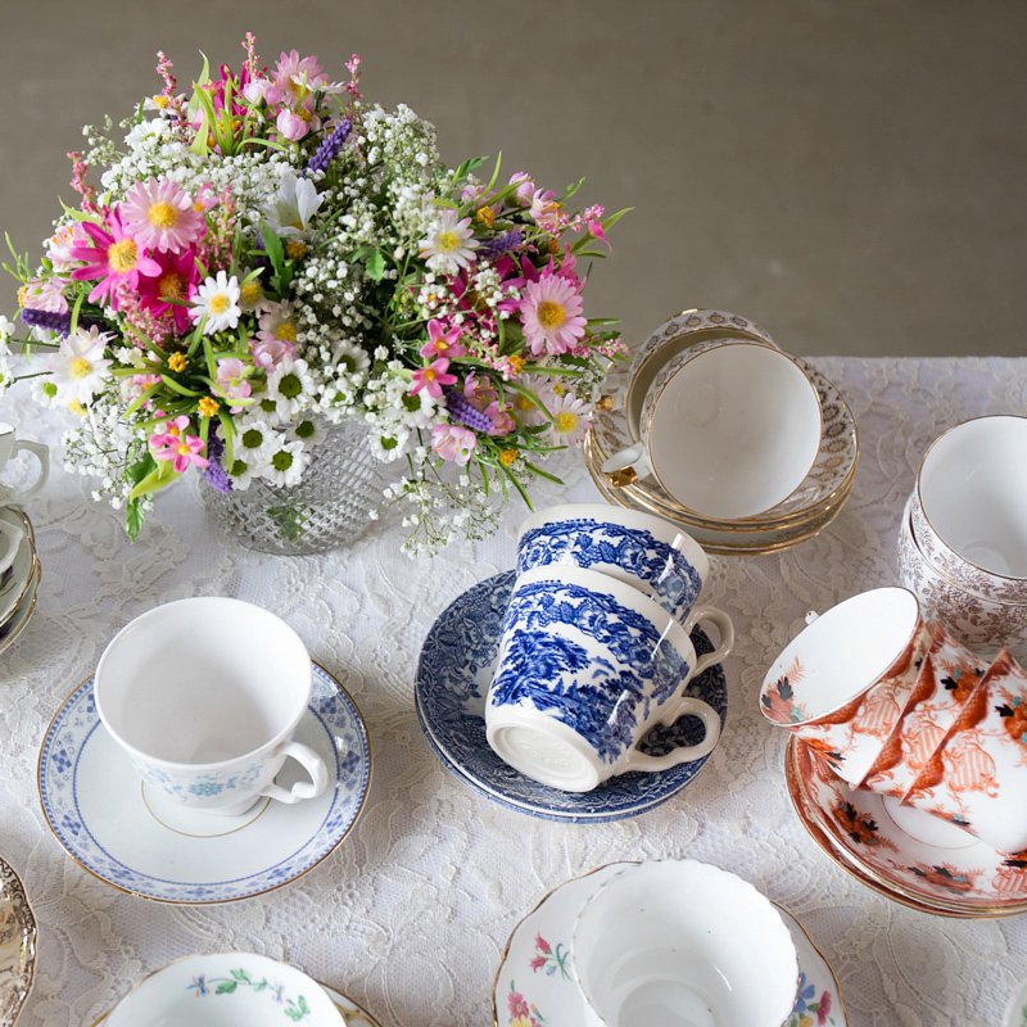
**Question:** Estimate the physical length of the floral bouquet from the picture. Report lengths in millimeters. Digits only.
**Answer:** 260

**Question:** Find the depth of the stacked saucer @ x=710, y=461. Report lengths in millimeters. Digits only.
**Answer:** 794

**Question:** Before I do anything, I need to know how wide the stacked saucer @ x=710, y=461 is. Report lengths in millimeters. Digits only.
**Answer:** 140

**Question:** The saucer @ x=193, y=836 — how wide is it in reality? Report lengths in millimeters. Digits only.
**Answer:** 135

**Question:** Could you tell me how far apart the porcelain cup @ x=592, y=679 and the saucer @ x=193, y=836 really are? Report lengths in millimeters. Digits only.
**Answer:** 181

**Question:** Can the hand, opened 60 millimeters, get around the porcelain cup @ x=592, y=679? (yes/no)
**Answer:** no

